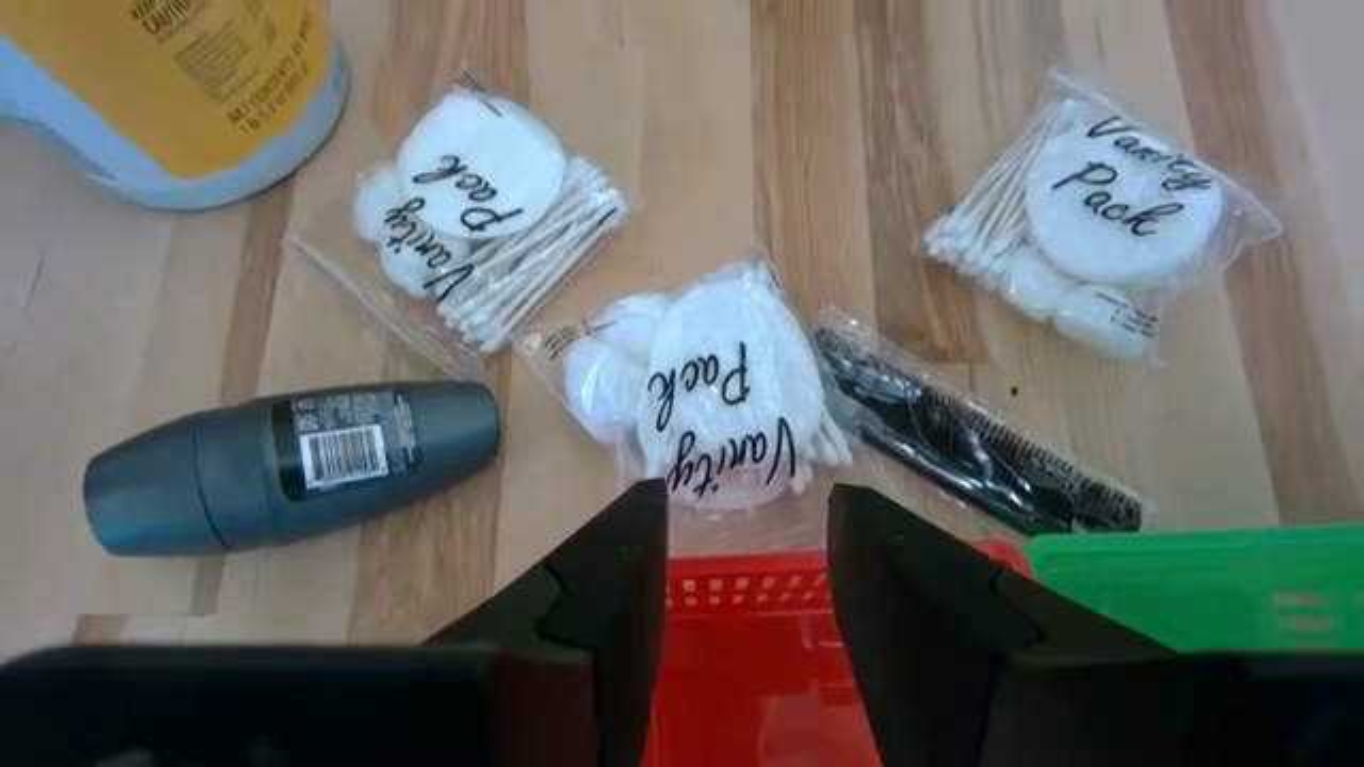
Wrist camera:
Comparing the black comb at column 972, row 437 with the grey roll-on at column 288, row 459, the nearer to the camera is the grey roll-on.
The grey roll-on at column 288, row 459 is approximately 44 mm in width.
